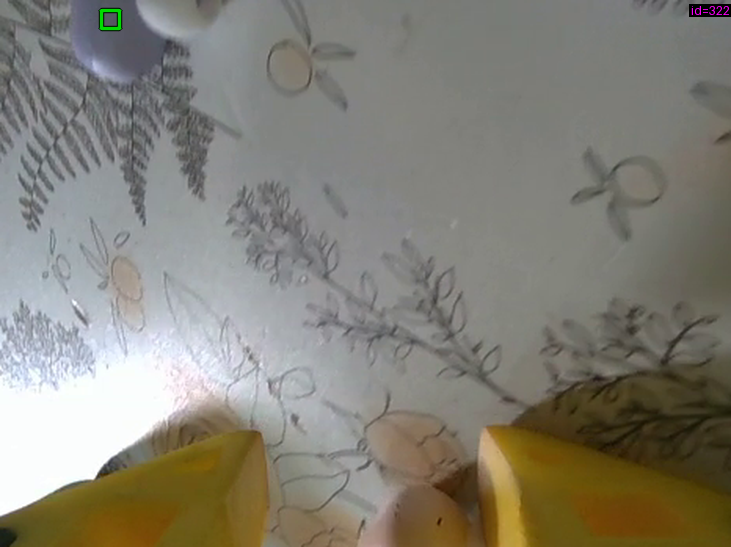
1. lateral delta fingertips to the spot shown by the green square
Left by 1.6 inches.
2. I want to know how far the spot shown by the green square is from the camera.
3.6 inches.
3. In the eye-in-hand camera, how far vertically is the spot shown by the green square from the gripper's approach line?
Up by 2.4 inches.
